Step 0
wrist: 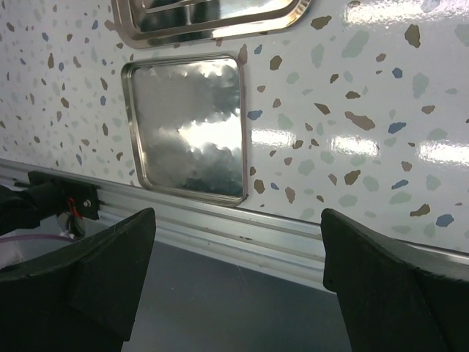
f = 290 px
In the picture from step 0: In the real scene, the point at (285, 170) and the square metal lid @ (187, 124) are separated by 14.5 cm, point to point.
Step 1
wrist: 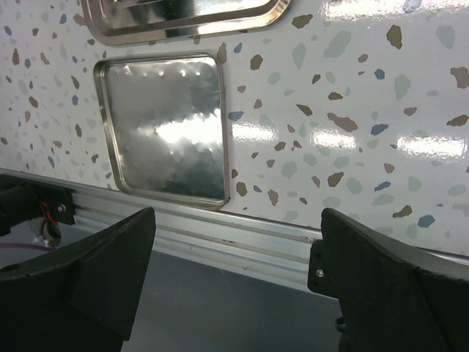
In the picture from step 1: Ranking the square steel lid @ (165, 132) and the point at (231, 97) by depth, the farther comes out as the square steel lid @ (165, 132).
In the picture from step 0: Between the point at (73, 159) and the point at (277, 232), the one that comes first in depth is the point at (277, 232).
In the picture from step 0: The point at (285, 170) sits 34.1 cm from the camera.
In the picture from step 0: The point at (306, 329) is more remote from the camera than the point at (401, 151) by 11.9 cm.
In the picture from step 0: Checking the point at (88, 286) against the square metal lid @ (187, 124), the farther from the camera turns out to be the square metal lid @ (187, 124).
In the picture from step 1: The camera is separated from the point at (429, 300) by 6.5 cm.
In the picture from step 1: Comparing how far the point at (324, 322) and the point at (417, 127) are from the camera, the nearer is the point at (417, 127).
